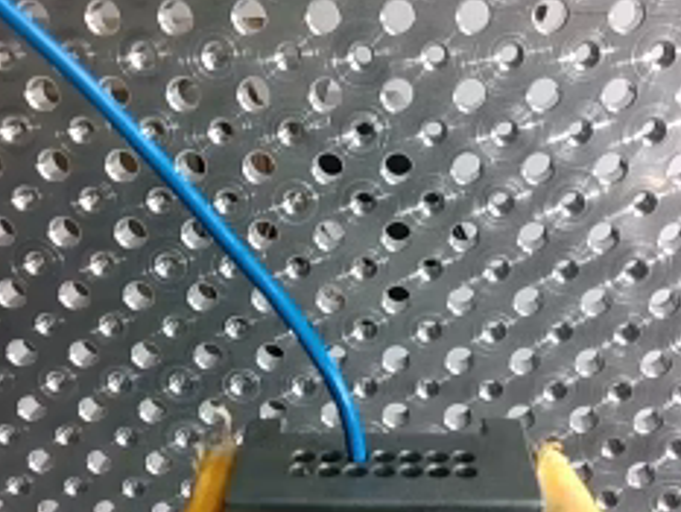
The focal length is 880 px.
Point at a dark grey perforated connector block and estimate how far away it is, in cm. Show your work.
Position in the image: (431, 507)
Opposite edges: (229, 497), (538, 493)
Span in pixels = √((538 − 229)² + (497 − 493)²) = 309 px
True span ≈ 3.9 cm
Distance = focal length × true span / span in pixels = 880 × 3.9 / 309 = 11.1 cm
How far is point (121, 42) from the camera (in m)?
0.244
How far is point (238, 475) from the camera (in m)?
0.116
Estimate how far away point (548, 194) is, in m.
0.254
